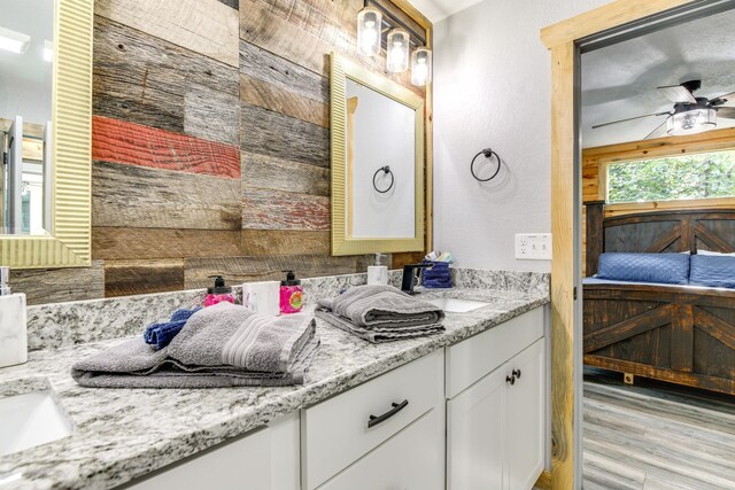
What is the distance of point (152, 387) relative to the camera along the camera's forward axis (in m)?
0.65

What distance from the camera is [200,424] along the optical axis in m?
0.53

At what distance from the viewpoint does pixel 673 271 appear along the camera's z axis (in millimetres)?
3078

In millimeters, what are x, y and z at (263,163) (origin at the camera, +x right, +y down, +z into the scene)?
(-353, -277, 1305)

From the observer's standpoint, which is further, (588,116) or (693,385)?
(588,116)

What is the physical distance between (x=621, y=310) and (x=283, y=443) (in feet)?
10.4

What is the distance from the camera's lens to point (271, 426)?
63cm

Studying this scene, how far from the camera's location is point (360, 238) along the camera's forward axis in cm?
167

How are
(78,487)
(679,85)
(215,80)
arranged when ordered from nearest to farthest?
(78,487), (215,80), (679,85)

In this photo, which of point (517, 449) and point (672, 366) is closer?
point (517, 449)

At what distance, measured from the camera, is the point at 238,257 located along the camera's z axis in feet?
4.07

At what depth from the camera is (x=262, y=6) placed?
131cm

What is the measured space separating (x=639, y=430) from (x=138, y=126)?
2.92 m

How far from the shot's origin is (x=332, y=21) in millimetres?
1579

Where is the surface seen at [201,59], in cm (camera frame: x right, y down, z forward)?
(-49, -55, 114)

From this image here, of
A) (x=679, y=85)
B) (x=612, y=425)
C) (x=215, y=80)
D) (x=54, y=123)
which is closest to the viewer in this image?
(x=54, y=123)

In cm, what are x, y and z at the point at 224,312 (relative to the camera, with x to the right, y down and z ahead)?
(-29, 14, 77)

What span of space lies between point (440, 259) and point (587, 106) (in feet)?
9.12

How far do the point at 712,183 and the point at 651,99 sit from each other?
1.56m

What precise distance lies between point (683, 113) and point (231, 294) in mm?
3757

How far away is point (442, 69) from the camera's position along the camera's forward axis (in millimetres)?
2098

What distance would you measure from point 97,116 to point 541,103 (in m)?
1.70

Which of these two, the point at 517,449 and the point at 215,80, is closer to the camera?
the point at 215,80
